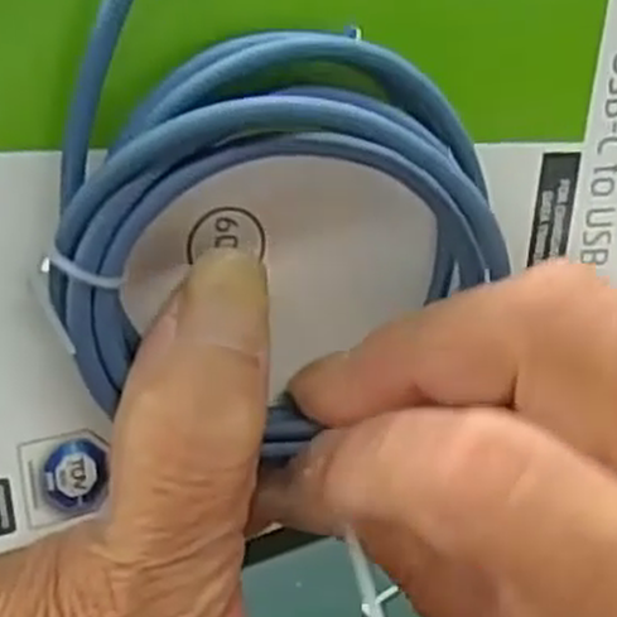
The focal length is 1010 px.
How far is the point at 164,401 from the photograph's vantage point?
163mm

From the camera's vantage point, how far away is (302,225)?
0.184 meters

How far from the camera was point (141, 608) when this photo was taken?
16.4cm

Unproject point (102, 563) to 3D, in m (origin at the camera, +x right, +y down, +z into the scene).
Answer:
(-0.034, 0.043, 0.165)

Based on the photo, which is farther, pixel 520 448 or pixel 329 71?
pixel 329 71

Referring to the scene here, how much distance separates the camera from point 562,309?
154mm

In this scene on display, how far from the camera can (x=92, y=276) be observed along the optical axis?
0.525 ft

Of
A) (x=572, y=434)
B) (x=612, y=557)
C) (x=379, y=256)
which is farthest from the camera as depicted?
(x=379, y=256)

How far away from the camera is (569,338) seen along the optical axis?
0.153 meters

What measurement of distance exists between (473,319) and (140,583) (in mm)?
70

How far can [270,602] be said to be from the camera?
0.303 m

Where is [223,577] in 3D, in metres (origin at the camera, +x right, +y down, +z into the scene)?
(-0.015, 0.046, 0.170)

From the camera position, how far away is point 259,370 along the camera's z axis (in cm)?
16.9

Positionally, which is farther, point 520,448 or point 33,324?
point 33,324

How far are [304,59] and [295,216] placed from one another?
0.095 ft

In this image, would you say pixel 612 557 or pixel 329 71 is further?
pixel 329 71

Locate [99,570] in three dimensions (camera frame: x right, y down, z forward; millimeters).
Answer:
(-35, 44, 165)

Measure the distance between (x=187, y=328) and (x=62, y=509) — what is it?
0.042 metres

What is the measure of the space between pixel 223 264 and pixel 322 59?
1.45 inches

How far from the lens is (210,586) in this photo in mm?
168

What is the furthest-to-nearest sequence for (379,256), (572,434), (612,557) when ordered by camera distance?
(379,256)
(572,434)
(612,557)

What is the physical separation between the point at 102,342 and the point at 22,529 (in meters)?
0.038

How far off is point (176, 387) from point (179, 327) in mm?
10
